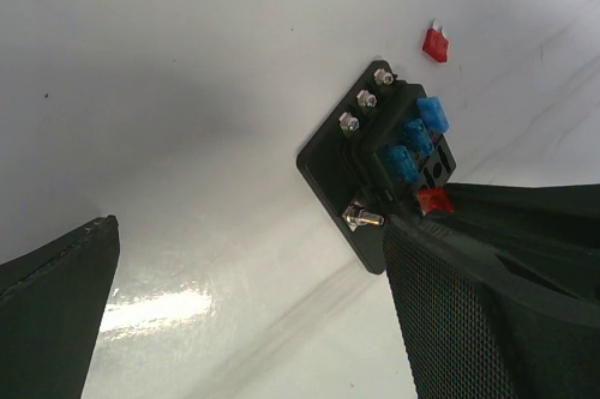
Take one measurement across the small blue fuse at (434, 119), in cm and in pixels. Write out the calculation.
True size ≈ 1.7 cm
Opposite edges: (426, 98), (439, 132)
Size in the image = √((439 − 426)² + (132 − 98)²) = 36 px
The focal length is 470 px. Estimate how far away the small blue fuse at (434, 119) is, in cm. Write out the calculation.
Depth = focal length × true size / size in the image = 470 × 1.7 / 36 = 22.2 cm
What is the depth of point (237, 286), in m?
0.189
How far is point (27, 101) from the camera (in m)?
0.135
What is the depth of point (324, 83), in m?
0.205
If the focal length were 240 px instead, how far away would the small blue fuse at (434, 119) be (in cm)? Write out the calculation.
Depth = focal length × true size / size in the image = 240 × 1.7 / 36 = 11.3 cm
